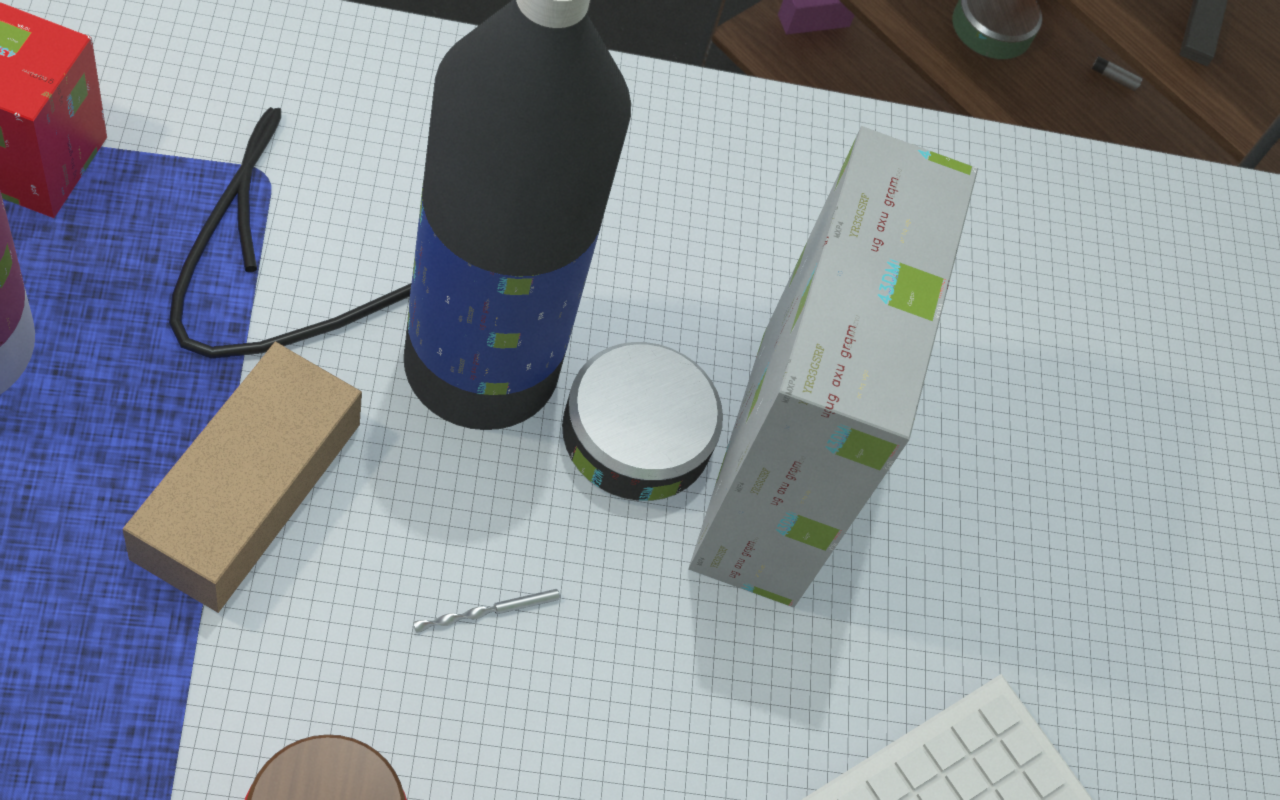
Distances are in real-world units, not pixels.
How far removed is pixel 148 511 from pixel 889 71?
129.2 centimetres

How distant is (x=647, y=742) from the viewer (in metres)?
0.848

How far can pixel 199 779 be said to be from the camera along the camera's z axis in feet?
2.622

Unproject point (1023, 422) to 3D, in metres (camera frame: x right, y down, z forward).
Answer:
(0.226, 0.013, 0.984)

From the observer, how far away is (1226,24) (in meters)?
1.497

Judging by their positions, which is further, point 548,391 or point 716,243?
point 716,243

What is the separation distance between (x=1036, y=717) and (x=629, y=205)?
37.9 cm

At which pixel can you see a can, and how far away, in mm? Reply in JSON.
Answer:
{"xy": [641, 421], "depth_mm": 897}

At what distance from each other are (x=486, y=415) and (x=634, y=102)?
0.256 meters

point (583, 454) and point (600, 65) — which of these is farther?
point (583, 454)

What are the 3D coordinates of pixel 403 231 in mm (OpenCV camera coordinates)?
(-137, -98, 971)

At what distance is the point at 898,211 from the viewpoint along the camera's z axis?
2.591 ft

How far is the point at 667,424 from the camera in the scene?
2.951 ft

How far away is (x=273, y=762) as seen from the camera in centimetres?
67.4

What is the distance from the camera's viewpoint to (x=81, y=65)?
2.917 ft

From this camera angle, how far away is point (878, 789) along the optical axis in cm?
84.0

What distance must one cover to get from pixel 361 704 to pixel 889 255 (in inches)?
13.37

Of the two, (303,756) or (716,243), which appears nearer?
(303,756)
